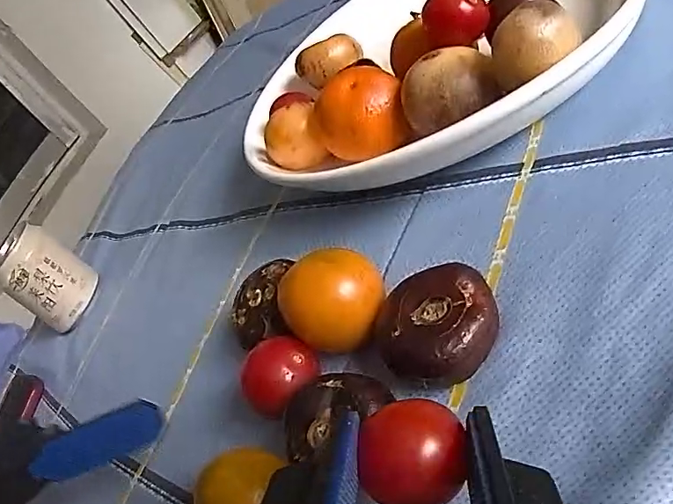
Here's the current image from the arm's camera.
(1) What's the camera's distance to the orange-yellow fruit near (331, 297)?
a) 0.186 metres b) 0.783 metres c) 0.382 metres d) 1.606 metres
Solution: a) 0.186 metres
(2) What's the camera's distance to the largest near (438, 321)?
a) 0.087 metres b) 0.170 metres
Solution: b) 0.170 metres
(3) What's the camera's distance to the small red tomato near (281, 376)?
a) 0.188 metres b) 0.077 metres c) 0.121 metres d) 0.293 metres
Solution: a) 0.188 metres
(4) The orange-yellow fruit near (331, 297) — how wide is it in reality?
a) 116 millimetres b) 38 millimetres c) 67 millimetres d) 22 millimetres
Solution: b) 38 millimetres
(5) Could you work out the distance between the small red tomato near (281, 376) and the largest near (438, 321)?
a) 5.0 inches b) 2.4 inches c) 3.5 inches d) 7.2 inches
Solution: b) 2.4 inches
